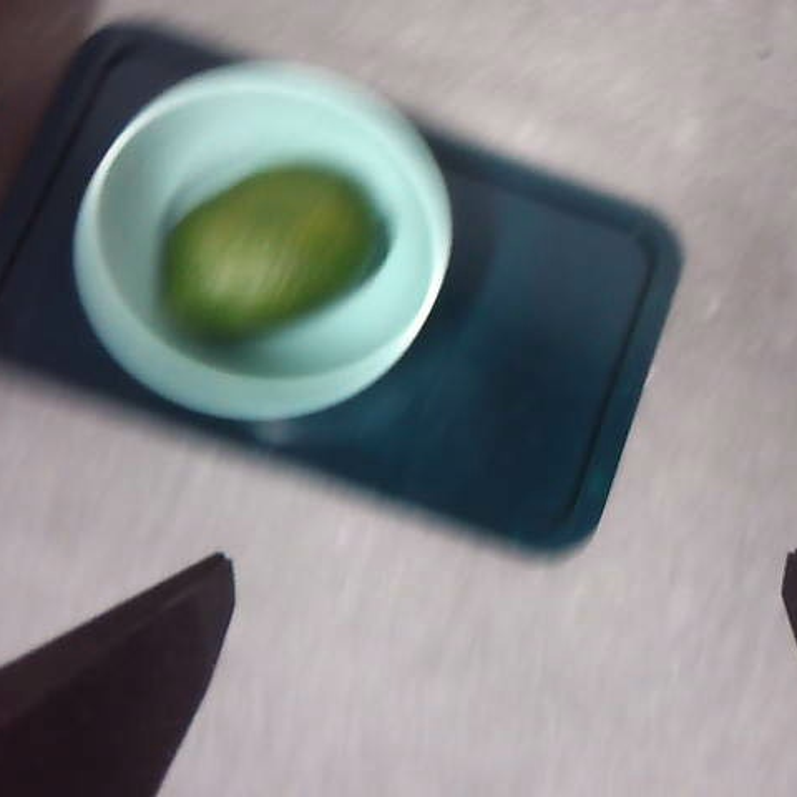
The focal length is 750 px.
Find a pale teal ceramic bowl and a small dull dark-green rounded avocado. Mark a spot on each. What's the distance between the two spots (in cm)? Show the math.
Pale teal ceramic bowl: pixel (231, 123), depth ≈ 26.6 cm
Small dull dark-green rounded avocado: pixel (286, 239), depth ≈ 26.1 cm
Offset across the image ≈ 4.7 cm
Depth offset = 26.6 - 26.1 = 0.5 cm
Distance = √(offset across the image² + depth offset²) = √(4.7² + 0.5²) = 4.7 cm
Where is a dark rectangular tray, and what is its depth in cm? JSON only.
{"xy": [497, 427], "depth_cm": 30.9}
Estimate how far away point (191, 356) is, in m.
0.262
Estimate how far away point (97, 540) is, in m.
0.289
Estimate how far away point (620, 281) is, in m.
0.323
